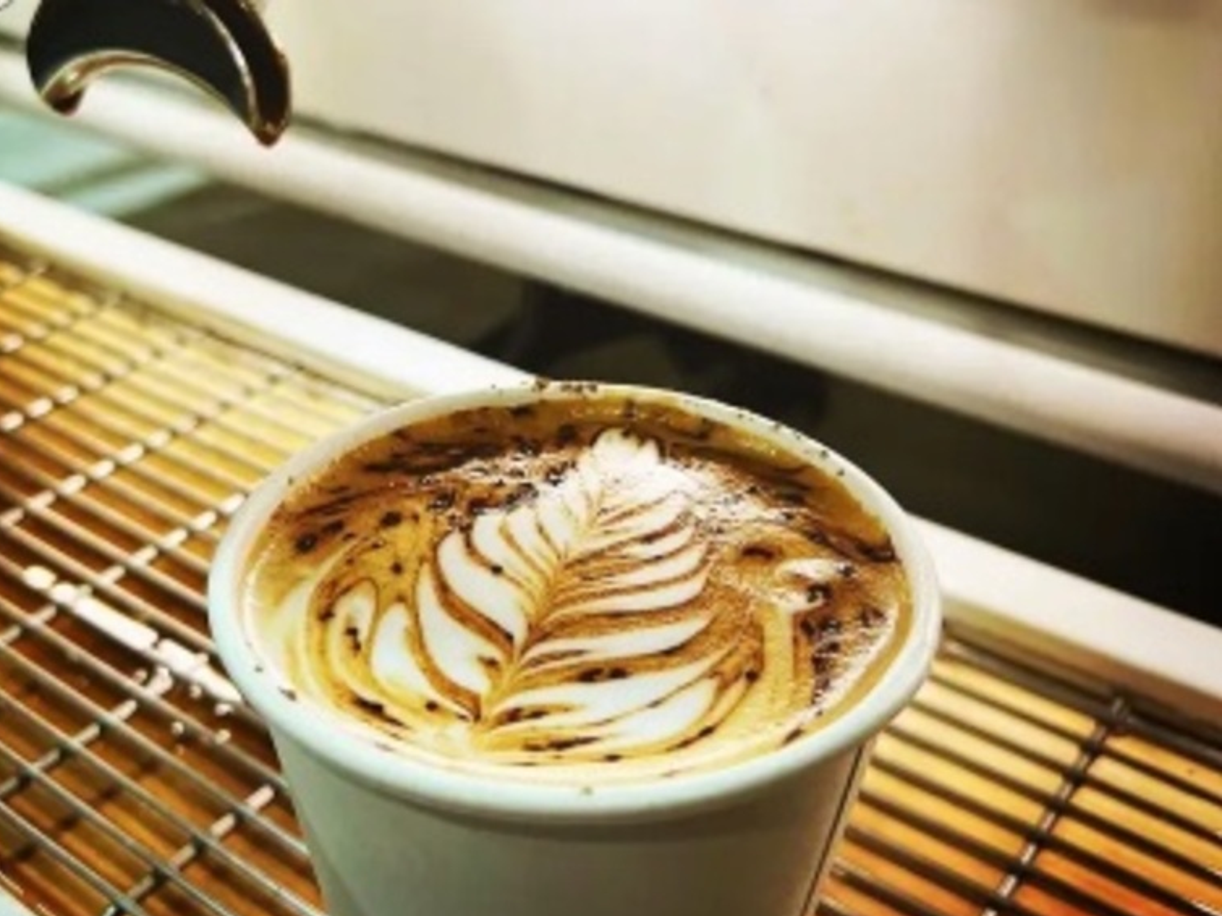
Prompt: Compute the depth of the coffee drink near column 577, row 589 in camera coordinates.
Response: It's about 307mm away.

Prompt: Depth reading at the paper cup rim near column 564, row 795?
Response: It's 267mm away.

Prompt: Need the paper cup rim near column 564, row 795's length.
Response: Around 83mm long.

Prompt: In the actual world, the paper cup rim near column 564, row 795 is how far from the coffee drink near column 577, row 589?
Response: It's about 45mm.

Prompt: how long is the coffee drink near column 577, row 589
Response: It's 84mm long.

